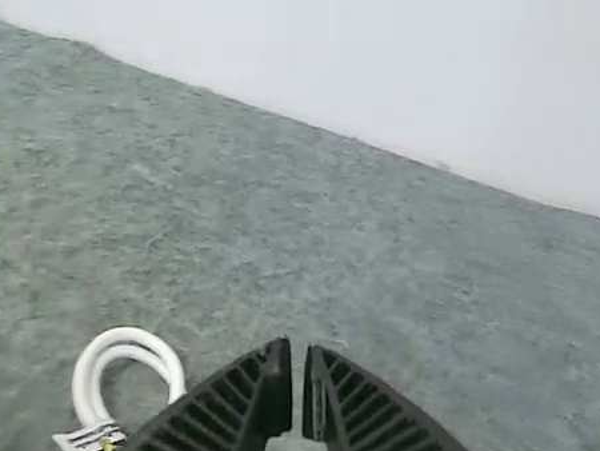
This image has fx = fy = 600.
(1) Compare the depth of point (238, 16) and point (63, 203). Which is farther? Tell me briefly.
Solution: Comparing how far point (238, 16) and point (63, 203) are from the camera, the farther is point (238, 16).
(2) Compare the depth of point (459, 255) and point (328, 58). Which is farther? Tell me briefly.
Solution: Comparing how far point (459, 255) and point (328, 58) are from the camera, the farther is point (328, 58).
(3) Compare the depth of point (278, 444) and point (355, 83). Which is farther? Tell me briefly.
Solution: Comparing how far point (278, 444) and point (355, 83) are from the camera, the farther is point (355, 83).
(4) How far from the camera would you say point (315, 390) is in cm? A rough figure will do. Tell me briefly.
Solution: Point (315, 390) sits 12 centimeters from the camera.
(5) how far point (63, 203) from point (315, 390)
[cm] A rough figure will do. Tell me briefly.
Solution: Taking depth into account, point (63, 203) and point (315, 390) are 25 centimeters apart.
